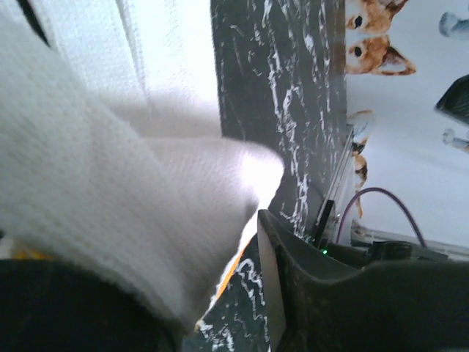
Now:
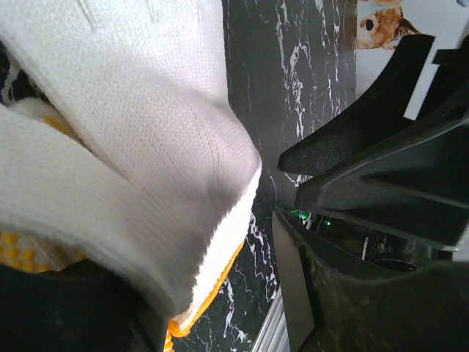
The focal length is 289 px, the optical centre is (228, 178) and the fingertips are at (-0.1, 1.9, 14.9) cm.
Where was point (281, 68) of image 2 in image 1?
[275, 114]
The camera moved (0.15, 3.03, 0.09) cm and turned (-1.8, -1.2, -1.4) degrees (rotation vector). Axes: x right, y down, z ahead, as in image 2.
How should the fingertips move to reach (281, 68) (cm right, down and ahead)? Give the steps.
Match in image 1: (275, 114)
Lens distortion: small
Corrected for the turn = (275, 114) rotated by (1.8, 1.2, 1.4) degrees = (283, 105)
Shift in y = 105 − 68 = 37 px
Pixels from centre = 105 − 178 = -73 px
Depth = (focal length × move down − pixels from centre × move ahead) ÷ shift = (289 × 3.03 − (-73) × 0.09) ÷ 37 = (875.67 − (-6.57)) ÷ 37 = 882.24 ÷ 37 = 23.8 cm
Right of the camera = (x − centre x) × depth ÷ focal length = (281 − 228) × 23.8 ÷ 289 = 4.4 cm
Down from the camera = (y − centre y) × depth ÷ focal length = (68 − 178) × 23.8 ÷ 289 = -9.1 cm
From the fingertips = (right, down, depth) − fingertips = (4.4, -9.1, 23.8) − (-0.1, 1.9, 14.9) = (4.5, -11.0, 8.9) cm
Between the fingers? no
